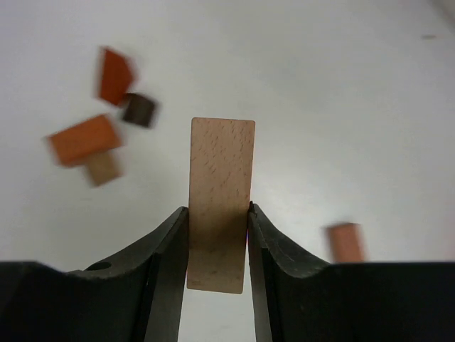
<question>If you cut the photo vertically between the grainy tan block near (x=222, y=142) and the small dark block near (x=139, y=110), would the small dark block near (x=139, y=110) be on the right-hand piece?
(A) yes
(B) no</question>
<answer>(B) no</answer>
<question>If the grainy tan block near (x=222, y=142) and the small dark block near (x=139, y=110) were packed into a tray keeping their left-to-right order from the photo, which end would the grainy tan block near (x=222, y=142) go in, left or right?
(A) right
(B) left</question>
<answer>(A) right</answer>
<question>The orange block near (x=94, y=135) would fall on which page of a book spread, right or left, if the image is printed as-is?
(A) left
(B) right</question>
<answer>(A) left</answer>
